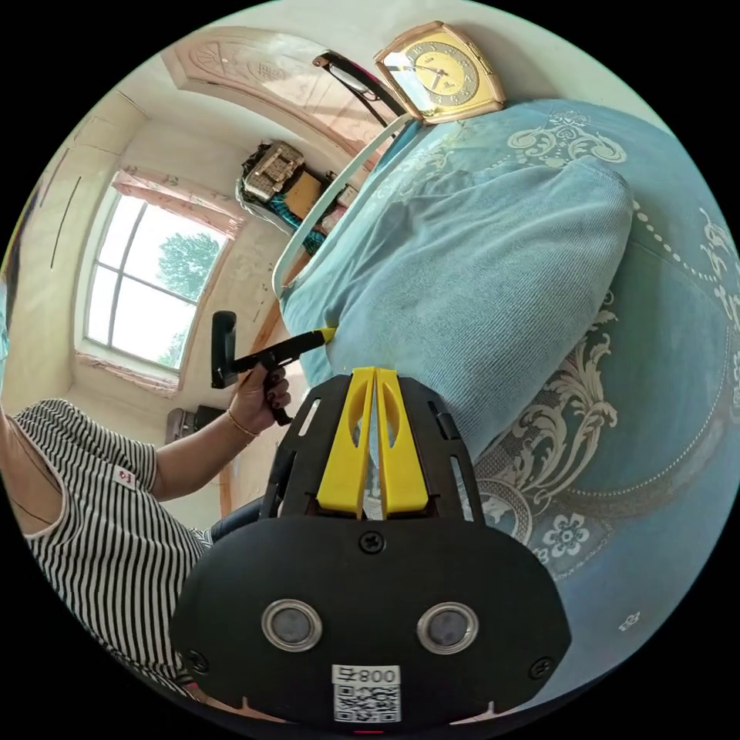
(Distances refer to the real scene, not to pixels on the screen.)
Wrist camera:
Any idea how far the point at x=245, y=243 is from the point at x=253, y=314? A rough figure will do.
0.9 m.

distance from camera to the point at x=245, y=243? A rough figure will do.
2.0 m.

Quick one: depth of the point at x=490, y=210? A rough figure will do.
0.2 m.

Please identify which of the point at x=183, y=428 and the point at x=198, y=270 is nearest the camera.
The point at x=198, y=270.

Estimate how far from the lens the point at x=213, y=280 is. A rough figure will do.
2.1 m.

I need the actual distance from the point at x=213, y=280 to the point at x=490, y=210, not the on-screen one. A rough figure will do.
3.0 m.

